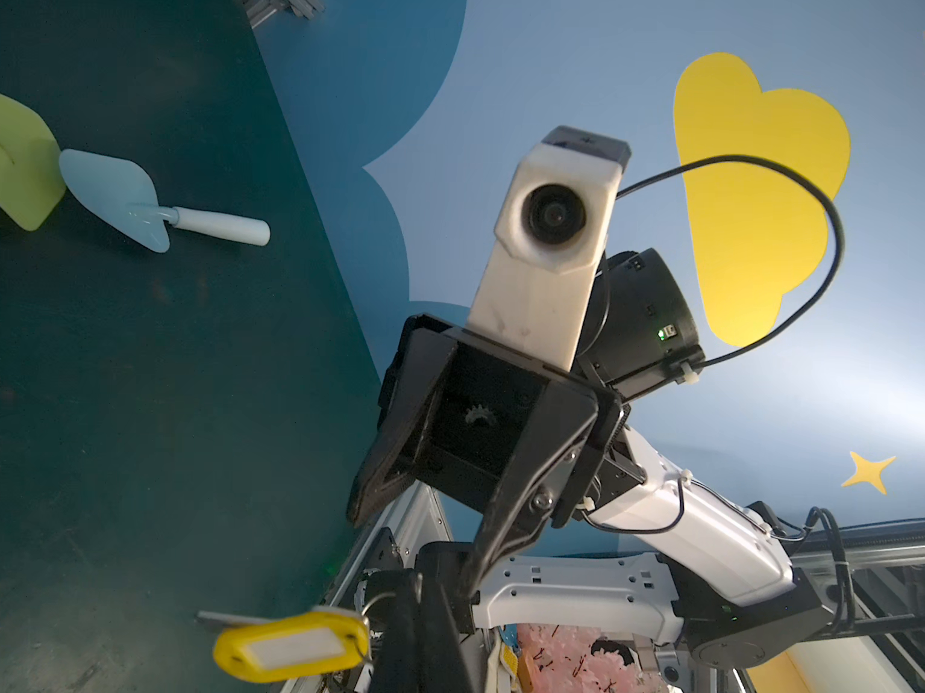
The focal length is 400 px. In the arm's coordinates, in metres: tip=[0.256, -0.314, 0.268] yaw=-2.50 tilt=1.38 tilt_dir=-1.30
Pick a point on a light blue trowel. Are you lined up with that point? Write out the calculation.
Light blue trowel: at (109, 185)
Where the gripper would land if lowered vertically: (302, 620)
Offset right in the image ≈ -0.061 m
Offset up in the image ≈ 0.280 m
Image right, in the arm's axes = (cos(yaw), sin(yaw)) = (cos(-2.50), sin(-2.50)) = (-0.801, -0.598)
Image up, in the arm's axes = (-sin(yaw), cos(yaw)) = (0.598, -0.801)
Move = offset right × image right + offset up × image up = -0.061 × (-0.801, -0.598) + 0.280 × (0.598, -0.801) = (0.216, -0.188) m
Goal = tip + move = (0.256, -0.314) + (0.216, -0.188) = (0.472, -0.502) m
Length of the move = √(0.216² + (-0.188)²) = 0.286 m
Lined up (within 0.02 m)? 0.286 ≥ 0.02, so no
